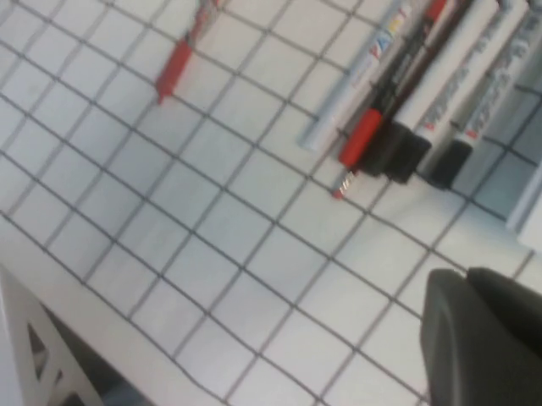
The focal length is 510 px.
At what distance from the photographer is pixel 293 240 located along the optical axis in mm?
354

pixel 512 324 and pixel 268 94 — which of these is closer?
pixel 512 324

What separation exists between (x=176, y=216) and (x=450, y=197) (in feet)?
0.637

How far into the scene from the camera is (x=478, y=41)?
1.119ft

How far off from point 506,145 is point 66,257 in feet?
1.081

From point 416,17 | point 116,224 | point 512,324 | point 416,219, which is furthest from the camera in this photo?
point 116,224

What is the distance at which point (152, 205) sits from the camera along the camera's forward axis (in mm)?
395

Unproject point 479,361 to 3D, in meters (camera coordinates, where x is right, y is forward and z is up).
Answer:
(0.032, 0.076, -0.023)

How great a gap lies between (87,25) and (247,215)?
23.6 centimetres

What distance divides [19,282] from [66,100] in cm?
15.9

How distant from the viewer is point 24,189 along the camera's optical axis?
0.437m

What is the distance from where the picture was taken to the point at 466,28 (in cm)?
34.5

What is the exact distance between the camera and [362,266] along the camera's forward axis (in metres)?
0.335

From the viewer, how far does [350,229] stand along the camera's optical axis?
13.51 inches

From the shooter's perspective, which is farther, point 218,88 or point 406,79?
point 218,88

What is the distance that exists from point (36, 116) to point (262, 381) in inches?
11.74

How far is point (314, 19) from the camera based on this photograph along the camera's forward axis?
0.389m

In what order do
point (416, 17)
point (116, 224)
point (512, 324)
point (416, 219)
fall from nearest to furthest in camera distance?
point (512, 324)
point (416, 219)
point (416, 17)
point (116, 224)

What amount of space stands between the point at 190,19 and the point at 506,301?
1.274 feet

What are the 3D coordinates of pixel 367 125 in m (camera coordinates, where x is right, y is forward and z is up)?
(0.070, 0.345, 0.056)

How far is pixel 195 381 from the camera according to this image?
1.160 ft

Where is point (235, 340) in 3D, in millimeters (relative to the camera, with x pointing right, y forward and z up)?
(-19, 351, -90)

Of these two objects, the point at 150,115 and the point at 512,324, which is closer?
the point at 512,324
